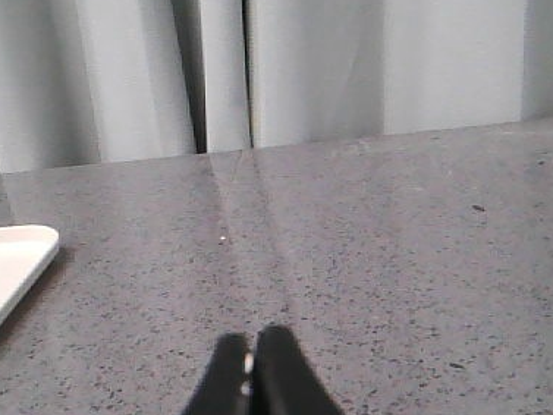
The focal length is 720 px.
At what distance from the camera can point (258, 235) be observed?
0.458 meters

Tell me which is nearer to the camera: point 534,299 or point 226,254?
point 534,299

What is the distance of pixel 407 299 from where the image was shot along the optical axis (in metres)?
0.361

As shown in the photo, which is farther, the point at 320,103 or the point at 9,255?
the point at 320,103

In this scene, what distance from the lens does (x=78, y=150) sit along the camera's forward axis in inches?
27.48

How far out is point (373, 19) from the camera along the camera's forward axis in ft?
2.132

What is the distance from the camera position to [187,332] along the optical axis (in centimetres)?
35.4

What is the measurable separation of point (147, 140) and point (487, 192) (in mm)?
313

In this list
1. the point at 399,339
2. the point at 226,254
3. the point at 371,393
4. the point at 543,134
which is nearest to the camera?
the point at 371,393

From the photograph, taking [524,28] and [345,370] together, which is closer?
[345,370]

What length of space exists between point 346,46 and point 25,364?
1.371 ft

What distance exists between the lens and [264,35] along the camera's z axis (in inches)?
24.17

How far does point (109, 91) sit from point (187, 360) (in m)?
0.385

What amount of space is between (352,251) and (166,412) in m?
0.165

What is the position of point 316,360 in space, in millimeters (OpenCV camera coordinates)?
(17, 67, 319)

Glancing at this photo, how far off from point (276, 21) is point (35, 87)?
0.231 metres

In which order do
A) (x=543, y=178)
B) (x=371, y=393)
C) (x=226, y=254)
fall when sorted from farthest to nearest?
(x=543, y=178) > (x=226, y=254) > (x=371, y=393)

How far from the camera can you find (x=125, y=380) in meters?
0.320

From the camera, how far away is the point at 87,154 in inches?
27.43

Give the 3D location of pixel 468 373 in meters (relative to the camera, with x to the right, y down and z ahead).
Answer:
(0.078, 0.067, 0.300)

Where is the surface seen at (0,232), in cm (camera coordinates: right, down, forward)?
(-18.2, 1.6, 47.3)

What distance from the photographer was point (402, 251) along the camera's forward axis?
0.414 meters

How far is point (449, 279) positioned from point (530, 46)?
12.54 inches
